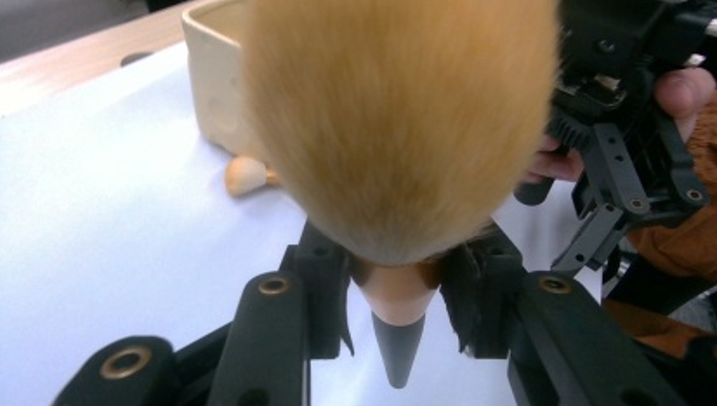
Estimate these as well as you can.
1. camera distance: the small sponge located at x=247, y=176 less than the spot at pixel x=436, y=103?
nope
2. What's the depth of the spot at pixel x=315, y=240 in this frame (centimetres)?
8.3 centimetres
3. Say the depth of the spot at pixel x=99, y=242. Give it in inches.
9.9 inches
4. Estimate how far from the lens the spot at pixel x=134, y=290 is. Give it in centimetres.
23.6 centimetres
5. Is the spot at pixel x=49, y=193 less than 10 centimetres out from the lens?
nope
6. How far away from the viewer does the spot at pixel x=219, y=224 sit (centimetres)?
28.0 centimetres
